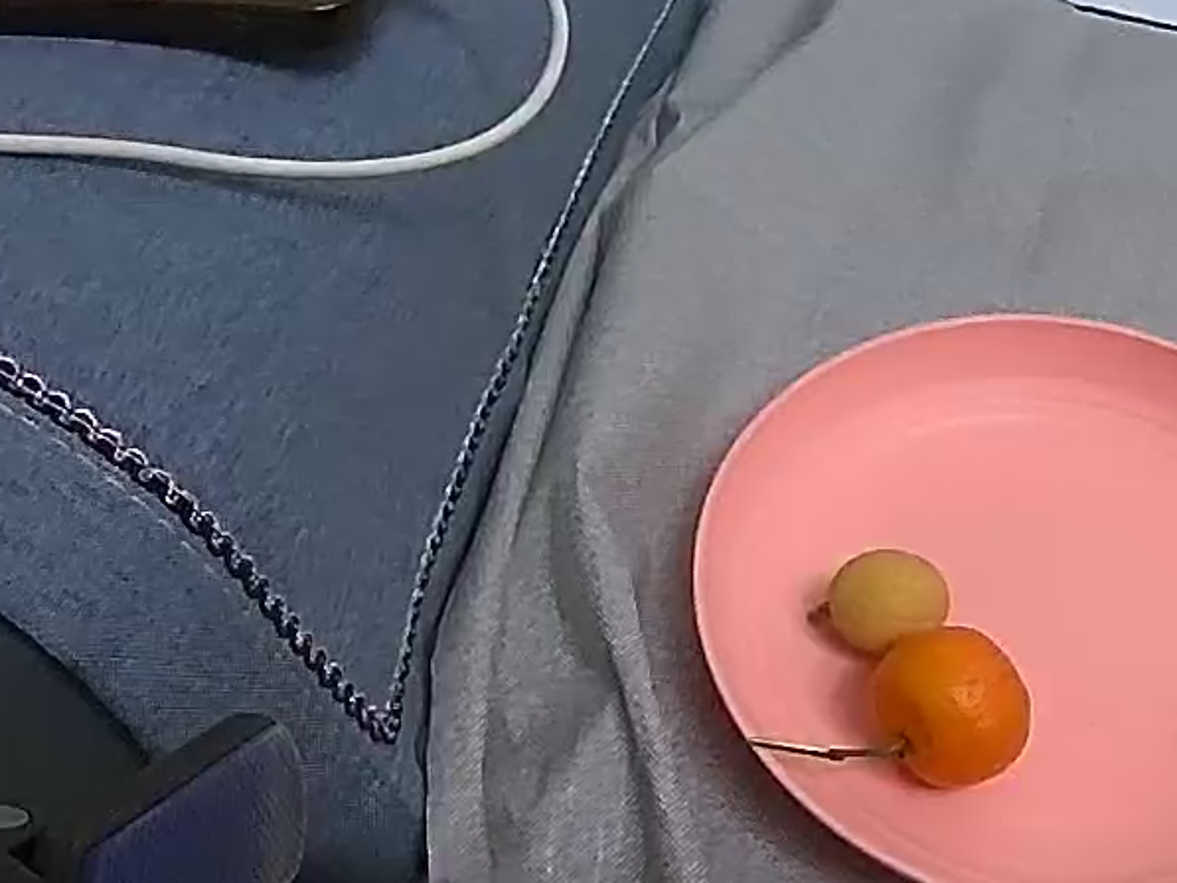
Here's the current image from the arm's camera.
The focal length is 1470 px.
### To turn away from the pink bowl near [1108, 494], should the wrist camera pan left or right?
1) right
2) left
2

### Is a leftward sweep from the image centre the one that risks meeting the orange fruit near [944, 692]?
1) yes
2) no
2

